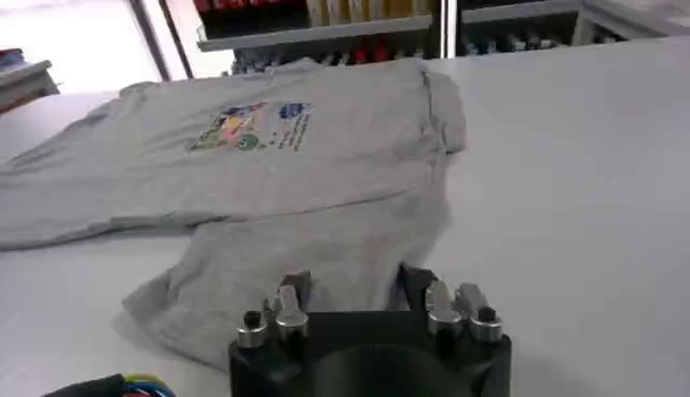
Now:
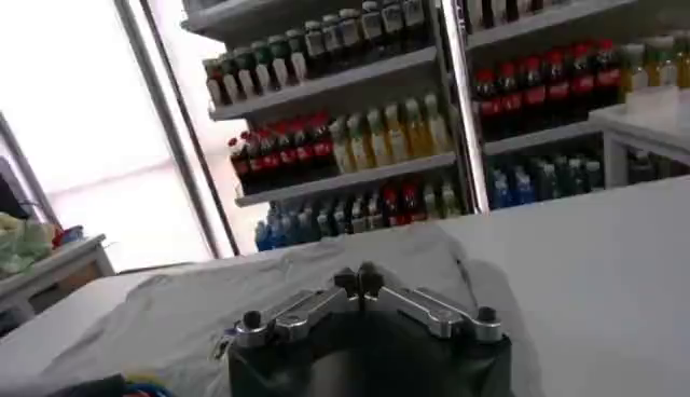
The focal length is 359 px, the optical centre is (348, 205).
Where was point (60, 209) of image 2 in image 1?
out of view
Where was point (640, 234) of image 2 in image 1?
[562, 83]
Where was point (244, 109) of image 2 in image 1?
out of view
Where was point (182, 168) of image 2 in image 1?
[134, 2]
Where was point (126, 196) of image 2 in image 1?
[68, 29]
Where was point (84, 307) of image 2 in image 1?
[43, 117]
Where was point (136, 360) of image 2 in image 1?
[104, 152]
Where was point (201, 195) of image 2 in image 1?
[157, 38]
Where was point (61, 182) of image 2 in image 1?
out of view
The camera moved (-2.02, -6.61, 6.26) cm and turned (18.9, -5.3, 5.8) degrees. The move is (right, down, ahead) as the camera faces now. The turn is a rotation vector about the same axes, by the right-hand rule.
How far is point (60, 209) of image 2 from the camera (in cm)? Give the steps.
Same point in image 1: out of view, so can't triangulate
Estimated depth ~ 255.0 cm
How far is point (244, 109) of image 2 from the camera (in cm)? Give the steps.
Same point in image 1: out of view, so can't triangulate
Estimated depth ~ 138.9 cm
